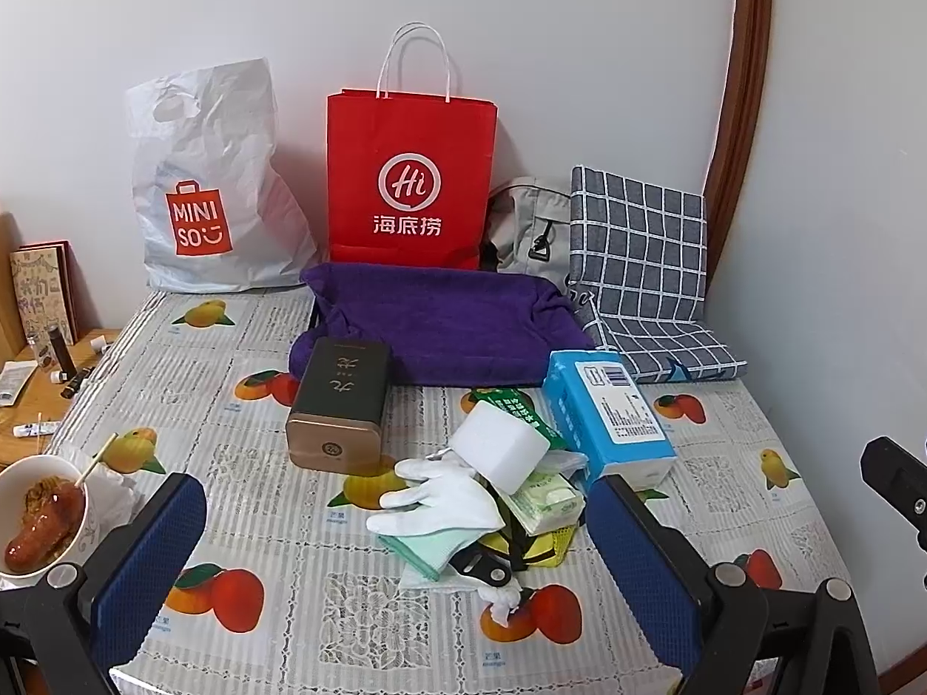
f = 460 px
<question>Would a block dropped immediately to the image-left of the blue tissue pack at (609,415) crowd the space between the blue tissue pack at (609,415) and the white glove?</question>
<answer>yes</answer>
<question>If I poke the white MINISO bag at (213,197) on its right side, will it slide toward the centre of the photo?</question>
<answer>no</answer>
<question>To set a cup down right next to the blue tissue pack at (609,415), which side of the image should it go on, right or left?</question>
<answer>right</answer>
